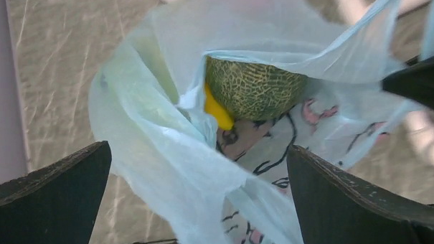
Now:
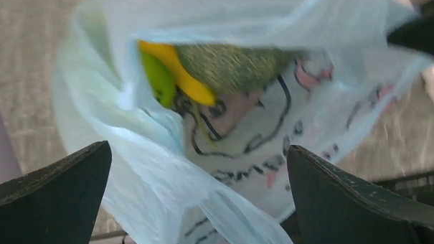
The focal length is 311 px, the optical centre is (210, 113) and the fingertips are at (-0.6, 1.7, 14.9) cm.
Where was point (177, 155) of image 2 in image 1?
[217, 154]
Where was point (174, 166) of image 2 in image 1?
[214, 160]
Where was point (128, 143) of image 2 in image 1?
[172, 141]
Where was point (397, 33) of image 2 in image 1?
[391, 78]
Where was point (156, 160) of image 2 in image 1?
[198, 155]
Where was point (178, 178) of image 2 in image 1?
[218, 169]
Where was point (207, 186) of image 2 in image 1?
[245, 176]
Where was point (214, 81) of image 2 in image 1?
[239, 105]
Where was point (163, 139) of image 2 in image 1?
[203, 141]
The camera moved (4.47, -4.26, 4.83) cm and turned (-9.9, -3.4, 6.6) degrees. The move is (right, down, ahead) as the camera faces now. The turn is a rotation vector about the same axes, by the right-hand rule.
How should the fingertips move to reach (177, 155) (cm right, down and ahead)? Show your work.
In image 1: (217, 154)
Lens distortion: small
With the camera's turn undone = (217, 154) rotated by (9.9, 3.4, -6.6) degrees = (237, 98)
Disparity in x = 237 - 177 = 60 px
Pixels from centre = 237 - 210 = 27 px
Depth = (focal length * move right - pixels from centre * move ahead) / disparity = (311 * 4.47 - 27 * 4.83) / 60 = (1390.17 - 130.41) / 60 = 1259.76 / 60 = 21.0 cm
Right of the camera = (x - centre x) * depth / focal length = (177 - 210) * 21.0 / 311 = -2.2 cm
Down from the camera = (y - centre y) * depth / focal length = (155 - 113) * 21.0 / 311 = 2.8 cm
Offset = (right, down, depth) - fingertips = (-2.2, 2.8, 21.0) - (-0.6, 1.7, 14.9) = (-1.6, 1.1, 6.1) cm
Is that point where the fingertips would close? no
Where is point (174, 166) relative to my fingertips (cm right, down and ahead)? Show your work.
In image 1: (214, 160)
Lens distortion: small
With the camera's turn undone = (214, 160) rotated by (9.9, 3.4, -6.6) degrees = (235, 104)
Disparity in y = 104 - 166 = -62 px
Pixels from centre = 104 - 113 = -9 px
Depth = (focal length * move down - pixels from centre * move ahead) / disparity = (311 * (-4.26) - (-9) * 4.83) / (-62) = (-1324.86 - (-43.47)) / (-62) = -1281.39 / (-62) = 20.7 cm
Right of the camera = (x - centre x) * depth / focal length = (174 - 210) * 20.7 / 311 = -2.4 cm
Down from the camera = (y - centre y) * depth / focal length = (166 - 113) * 20.7 / 311 = 3.5 cm
Offset = (right, down, depth) - fingertips = (-2.4, 3.5, 20.7) - (-0.6, 1.7, 14.9) = (-1.8, 1.8, 5.8) cm
Is that point where the fingertips would close? no
